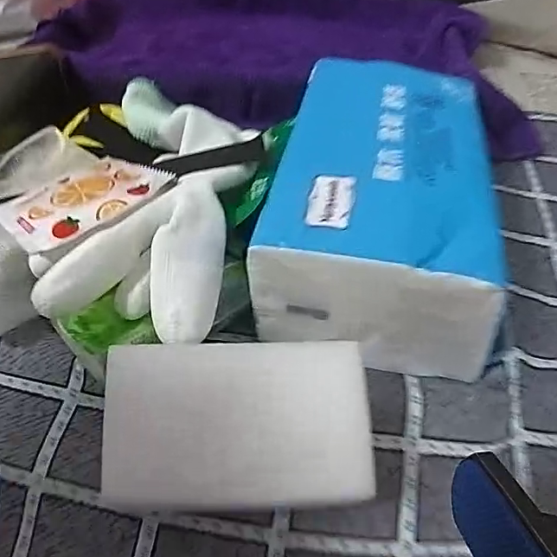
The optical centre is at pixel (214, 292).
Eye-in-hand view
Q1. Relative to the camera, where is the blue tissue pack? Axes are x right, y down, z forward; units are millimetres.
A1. (49, -18, 167)

